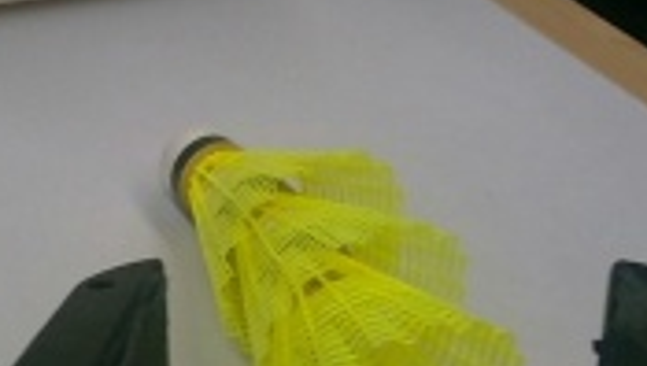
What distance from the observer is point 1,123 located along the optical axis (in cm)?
28.5

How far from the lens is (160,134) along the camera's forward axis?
11.75 inches

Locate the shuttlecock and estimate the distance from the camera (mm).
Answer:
(349, 330), 178 mm

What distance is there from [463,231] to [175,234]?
4.10 inches

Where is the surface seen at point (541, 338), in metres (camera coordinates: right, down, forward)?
(0.071, 0.051, 0.259)

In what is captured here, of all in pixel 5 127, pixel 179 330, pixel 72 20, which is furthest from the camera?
pixel 72 20

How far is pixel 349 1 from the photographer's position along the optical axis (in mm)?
409

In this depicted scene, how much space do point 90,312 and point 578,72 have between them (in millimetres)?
357

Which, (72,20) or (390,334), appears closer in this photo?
(390,334)

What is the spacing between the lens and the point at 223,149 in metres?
0.253

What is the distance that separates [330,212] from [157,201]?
86 mm

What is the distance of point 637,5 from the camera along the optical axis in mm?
1480

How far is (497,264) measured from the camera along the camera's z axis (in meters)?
0.282

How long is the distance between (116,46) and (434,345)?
20.2 cm

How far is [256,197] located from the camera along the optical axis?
0.715ft

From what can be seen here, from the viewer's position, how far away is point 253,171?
0.228 metres

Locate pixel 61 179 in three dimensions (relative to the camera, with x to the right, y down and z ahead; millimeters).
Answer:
(-88, -1, 269)

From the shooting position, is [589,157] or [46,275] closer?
[46,275]
